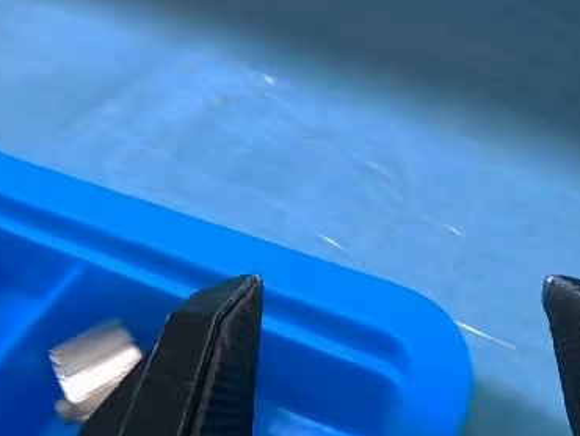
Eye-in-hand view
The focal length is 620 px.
true distance the roller at (93,363) to pixel (477,119) (mm): 179
the roller at (93,363) depth from viewpoint (mm): 158
sensor-to-pixel (366,210) distance (mm): 225
pixel (323,353) range from camera (mm): 138
